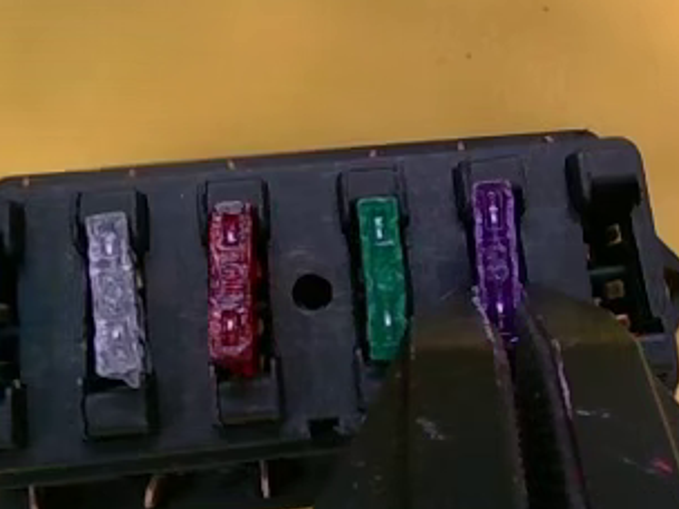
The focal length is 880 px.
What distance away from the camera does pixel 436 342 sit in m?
0.08

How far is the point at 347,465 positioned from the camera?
69mm

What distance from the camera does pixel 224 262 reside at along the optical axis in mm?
110

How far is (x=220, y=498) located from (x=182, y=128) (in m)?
0.06

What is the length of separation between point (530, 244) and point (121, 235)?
0.169ft

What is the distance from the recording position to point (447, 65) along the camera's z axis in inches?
5.47

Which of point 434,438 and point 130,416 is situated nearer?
point 434,438

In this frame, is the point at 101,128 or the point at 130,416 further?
the point at 101,128

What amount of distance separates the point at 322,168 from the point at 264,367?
0.03 metres

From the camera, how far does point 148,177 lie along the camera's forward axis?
0.387ft

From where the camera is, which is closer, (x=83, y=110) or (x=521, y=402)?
(x=521, y=402)

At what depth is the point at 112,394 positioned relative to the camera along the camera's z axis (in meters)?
0.11

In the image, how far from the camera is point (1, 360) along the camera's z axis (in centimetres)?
11.0

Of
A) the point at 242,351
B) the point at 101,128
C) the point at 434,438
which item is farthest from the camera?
the point at 101,128

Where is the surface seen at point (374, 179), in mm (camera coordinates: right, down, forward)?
(5, -10, 113)

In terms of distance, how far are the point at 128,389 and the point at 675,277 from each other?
75 mm

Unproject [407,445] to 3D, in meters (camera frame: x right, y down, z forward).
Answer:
(0.005, 0.015, 0.068)

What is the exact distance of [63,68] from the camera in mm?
142

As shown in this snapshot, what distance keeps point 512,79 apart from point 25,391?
8.4 centimetres

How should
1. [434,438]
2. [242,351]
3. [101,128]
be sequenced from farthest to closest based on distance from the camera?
[101,128] > [242,351] > [434,438]

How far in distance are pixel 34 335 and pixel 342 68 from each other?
2.45 inches

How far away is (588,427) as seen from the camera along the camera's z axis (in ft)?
0.22

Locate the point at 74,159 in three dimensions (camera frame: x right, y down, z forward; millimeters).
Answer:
(-40, -14, 137)
